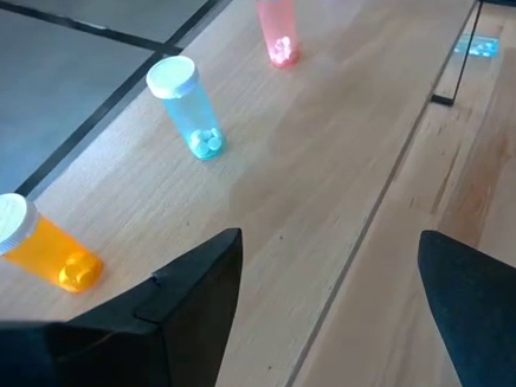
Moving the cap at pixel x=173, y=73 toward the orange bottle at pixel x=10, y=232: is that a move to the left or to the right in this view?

left

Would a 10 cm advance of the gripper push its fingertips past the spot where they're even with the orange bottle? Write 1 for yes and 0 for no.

1

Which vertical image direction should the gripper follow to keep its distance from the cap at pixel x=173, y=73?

down

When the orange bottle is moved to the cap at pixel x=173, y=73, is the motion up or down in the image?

up

